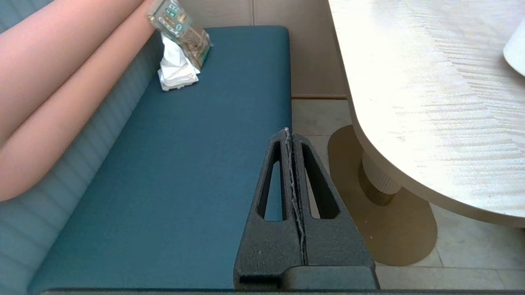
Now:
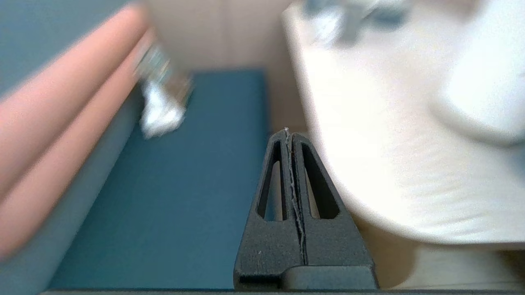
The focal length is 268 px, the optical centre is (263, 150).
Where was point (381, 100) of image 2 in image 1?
[426, 54]
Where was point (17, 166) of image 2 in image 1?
[23, 105]
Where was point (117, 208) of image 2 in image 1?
[129, 161]
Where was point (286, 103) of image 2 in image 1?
[309, 68]
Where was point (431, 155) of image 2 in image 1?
[487, 118]
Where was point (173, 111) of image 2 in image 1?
[190, 66]
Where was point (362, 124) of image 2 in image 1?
[403, 79]
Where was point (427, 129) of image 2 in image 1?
[483, 88]
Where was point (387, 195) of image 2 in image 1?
[431, 158]
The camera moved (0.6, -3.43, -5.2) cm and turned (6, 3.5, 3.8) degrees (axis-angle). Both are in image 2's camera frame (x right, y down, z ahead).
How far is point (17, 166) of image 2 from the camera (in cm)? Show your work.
Match in image 1: (23, 105)
Lens distortion: small
With the camera's turn undone = (23, 105) rotated by (-6, -3.5, -3.8) degrees = (-7, 149)
Shift in x = -7 − 17 = -24 px
Pixels from centre = -7 − 263 = -270 px
Depth = (focal length × move right − pixels from centre × move ahead) ÷ shift = (268 × 0.6 − (-270) × (-5.2)) ÷ (-24) = (160.8 − 1404) ÷ (-24) = -1243.2 ÷ (-24) = 51.8 cm
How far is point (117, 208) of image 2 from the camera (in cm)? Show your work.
Match in image 1: (129, 161)
Lens distortion: small
With the camera's turn undone = (129, 161) rotated by (-6, -3.5, -3.8) degrees = (108, 200)
Shift in x = 108 − 117 = -9 px, too small to triangulate
Depth ≈ 77.9 cm
